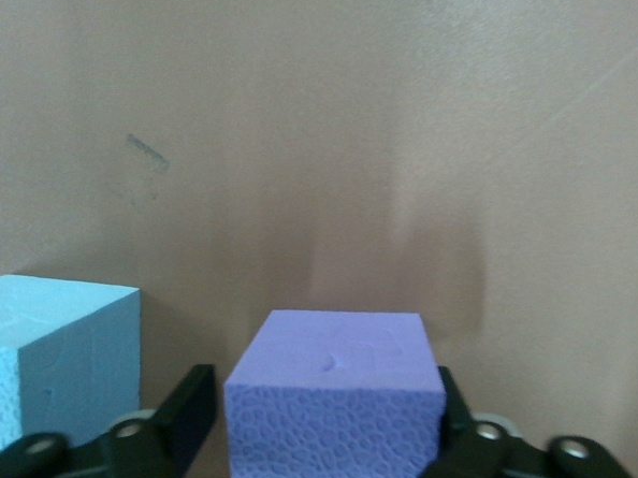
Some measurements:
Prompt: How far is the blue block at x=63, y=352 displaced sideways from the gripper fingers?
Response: 81 millimetres left.

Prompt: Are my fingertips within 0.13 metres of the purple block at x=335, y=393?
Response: Yep.

